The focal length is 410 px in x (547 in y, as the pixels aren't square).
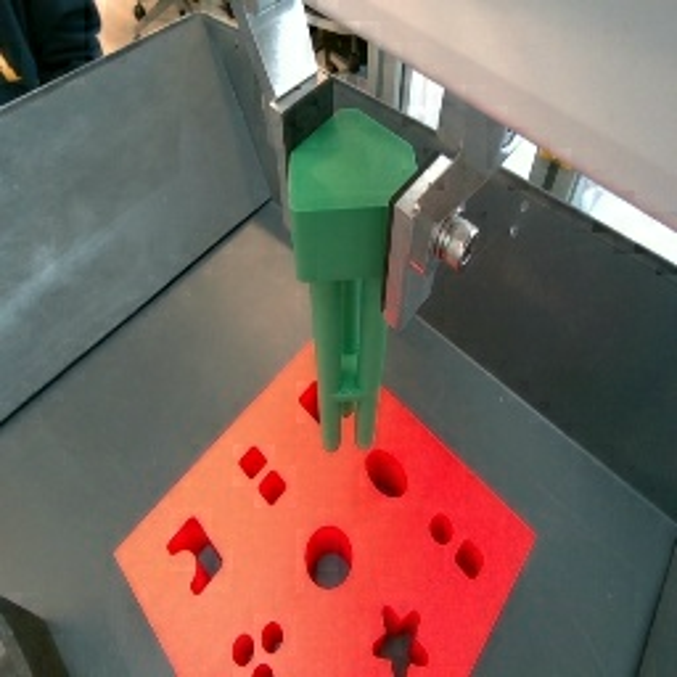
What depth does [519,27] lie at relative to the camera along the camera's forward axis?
64 millimetres

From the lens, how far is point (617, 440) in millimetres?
365

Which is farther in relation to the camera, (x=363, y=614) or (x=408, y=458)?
(x=408, y=458)

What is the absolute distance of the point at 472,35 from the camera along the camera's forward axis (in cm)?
6.9

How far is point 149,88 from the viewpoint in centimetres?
50.2

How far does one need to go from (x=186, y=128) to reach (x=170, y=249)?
121 millimetres

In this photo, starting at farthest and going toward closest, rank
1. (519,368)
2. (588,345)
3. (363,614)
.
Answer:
(519,368), (588,345), (363,614)

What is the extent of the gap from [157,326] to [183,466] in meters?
0.15

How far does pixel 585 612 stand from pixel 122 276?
0.53m

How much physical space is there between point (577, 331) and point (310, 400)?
0.769 feet

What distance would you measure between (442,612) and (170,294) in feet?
1.31

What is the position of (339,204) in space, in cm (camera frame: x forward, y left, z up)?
(12.1, -0.3, 2.9)

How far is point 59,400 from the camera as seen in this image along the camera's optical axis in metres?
0.44

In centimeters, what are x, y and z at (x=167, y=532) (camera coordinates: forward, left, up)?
(31.8, 12.6, -11.3)

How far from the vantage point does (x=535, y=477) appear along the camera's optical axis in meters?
0.39

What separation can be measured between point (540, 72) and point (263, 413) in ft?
1.07

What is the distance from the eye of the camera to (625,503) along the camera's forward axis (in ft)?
1.22

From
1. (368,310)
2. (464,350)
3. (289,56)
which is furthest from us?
(464,350)

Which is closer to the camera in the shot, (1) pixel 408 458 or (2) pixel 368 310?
(2) pixel 368 310

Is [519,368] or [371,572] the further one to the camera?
[519,368]

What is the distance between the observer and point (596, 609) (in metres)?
0.33

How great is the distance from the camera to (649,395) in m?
0.32

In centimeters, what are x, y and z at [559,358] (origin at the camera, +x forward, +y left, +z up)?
(36.7, -20.4, -1.4)
